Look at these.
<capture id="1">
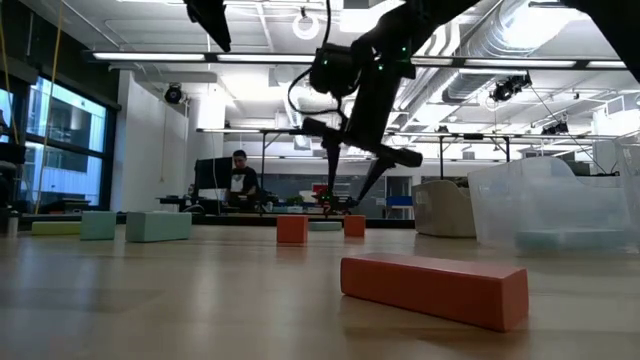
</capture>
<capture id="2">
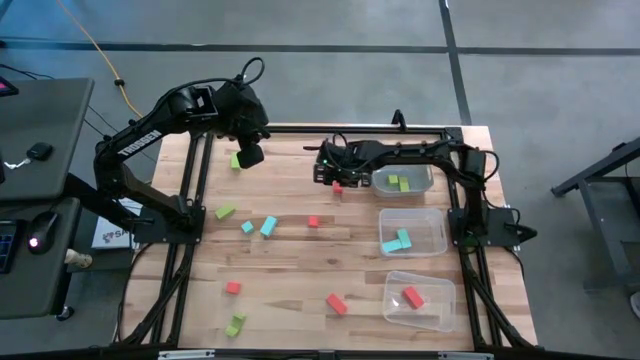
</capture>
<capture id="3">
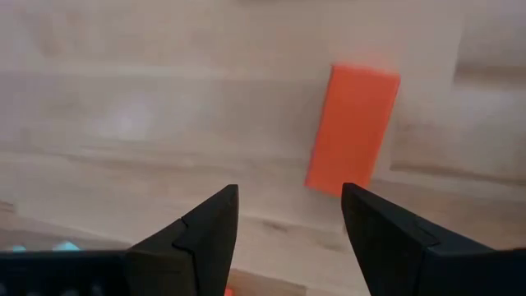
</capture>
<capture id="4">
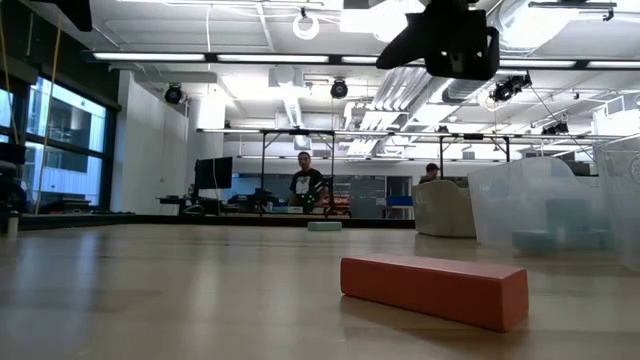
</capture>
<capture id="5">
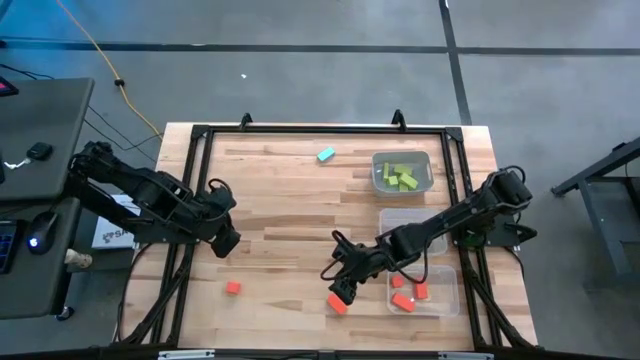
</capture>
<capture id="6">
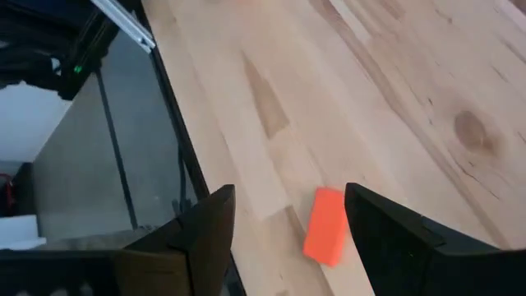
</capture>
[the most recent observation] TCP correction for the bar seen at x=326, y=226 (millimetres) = right by 38; down by 83
